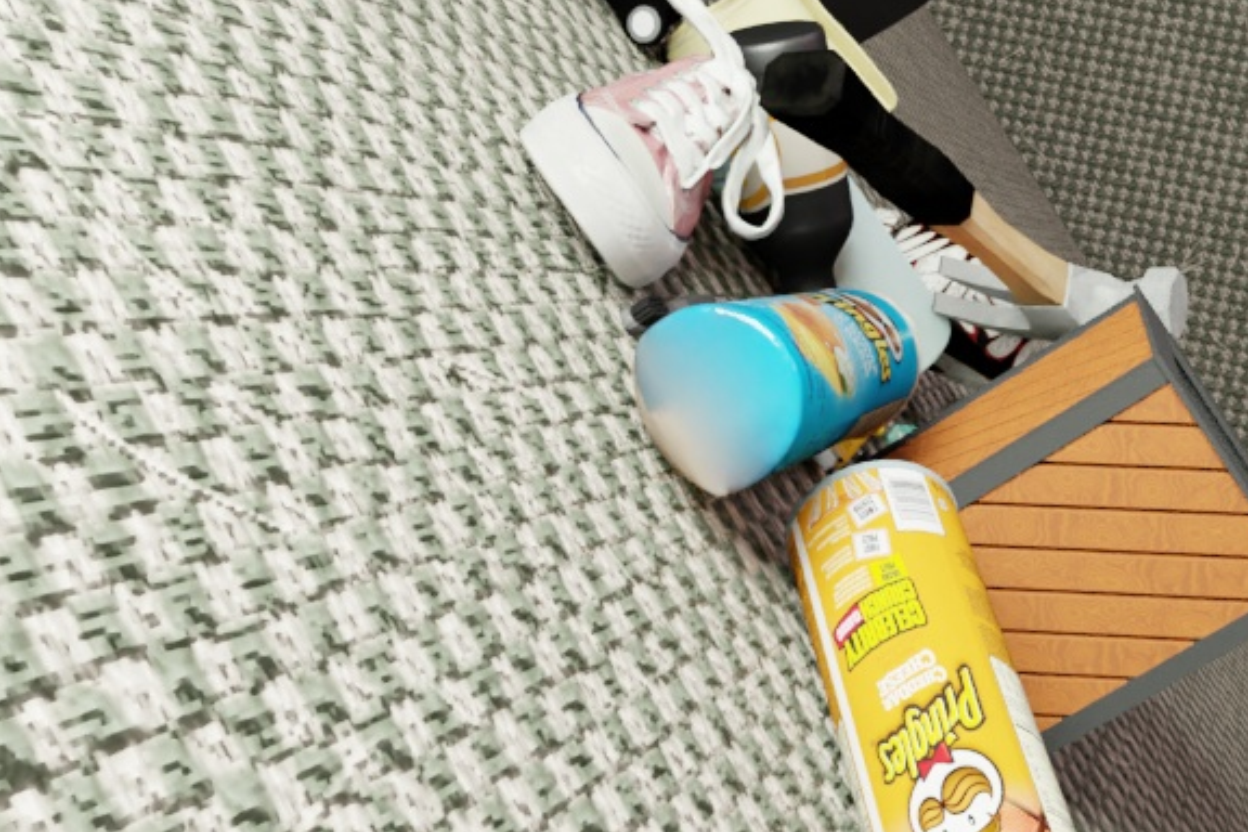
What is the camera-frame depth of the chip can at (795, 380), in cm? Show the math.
Edge pixels: (632, 369), (922, 369)
True size across the line of sight: about 12.2 cm
Size in pixels = 922 - 632 = 290 px
Focal length: about 1990 px
Distance = focal length * true size / size in pixels = 1990 * 12.2 / 290 = 83.7 cm
